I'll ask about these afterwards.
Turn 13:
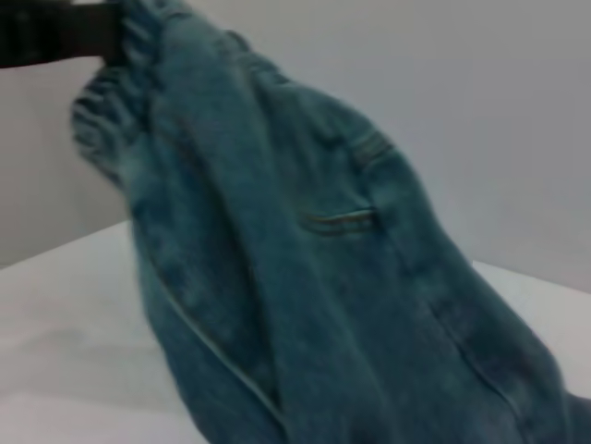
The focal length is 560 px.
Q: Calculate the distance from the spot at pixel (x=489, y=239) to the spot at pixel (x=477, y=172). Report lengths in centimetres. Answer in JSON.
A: {"answer_cm": 5.8}
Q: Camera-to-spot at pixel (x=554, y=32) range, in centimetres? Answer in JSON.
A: {"answer_cm": 32.9}
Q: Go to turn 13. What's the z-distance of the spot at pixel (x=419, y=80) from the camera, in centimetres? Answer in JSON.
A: {"answer_cm": 42.0}
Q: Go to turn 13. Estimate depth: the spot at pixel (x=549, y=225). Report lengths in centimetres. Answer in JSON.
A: {"answer_cm": 39.2}
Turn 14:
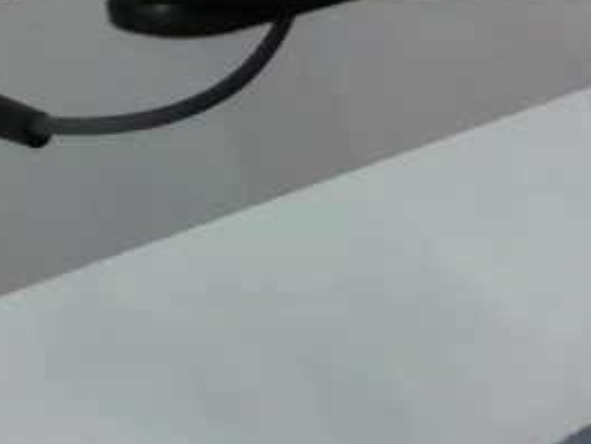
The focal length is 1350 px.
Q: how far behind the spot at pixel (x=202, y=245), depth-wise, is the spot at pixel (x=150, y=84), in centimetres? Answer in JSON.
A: {"answer_cm": 56.1}
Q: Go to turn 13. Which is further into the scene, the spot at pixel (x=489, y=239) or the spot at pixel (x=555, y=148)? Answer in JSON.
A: {"answer": "spot at pixel (x=489, y=239)"}
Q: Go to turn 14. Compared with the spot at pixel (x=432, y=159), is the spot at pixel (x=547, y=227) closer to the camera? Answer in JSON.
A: {"answer": true}
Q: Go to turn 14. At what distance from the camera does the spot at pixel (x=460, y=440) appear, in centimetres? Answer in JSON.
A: {"answer_cm": 46.5}
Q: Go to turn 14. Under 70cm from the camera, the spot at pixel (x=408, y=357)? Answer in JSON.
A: {"answer": true}
